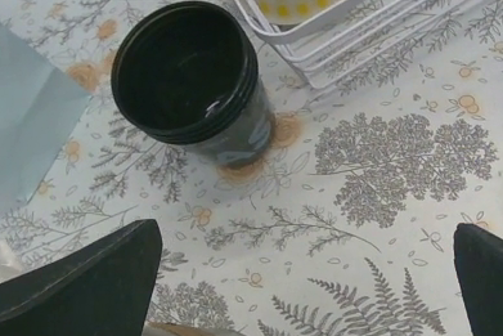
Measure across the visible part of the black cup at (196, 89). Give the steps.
Physical size ≈ 8.6 cm
Endpoints: (175, 144), (227, 12)
Size in the image = √((227 − 175)² + (144 − 12)²) = 142 px
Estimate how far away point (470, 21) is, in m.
0.39
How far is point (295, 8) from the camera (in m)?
0.39
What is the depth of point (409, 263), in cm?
34.9
